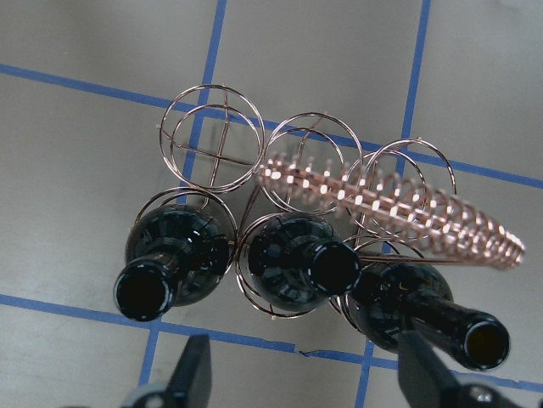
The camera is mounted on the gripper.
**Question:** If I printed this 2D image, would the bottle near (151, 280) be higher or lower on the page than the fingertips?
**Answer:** higher

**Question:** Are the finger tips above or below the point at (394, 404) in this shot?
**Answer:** above

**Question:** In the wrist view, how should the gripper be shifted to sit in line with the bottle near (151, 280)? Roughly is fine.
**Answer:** left 0.07 m and up 0.02 m

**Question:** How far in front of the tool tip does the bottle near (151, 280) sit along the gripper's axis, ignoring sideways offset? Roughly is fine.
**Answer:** 0.02 m

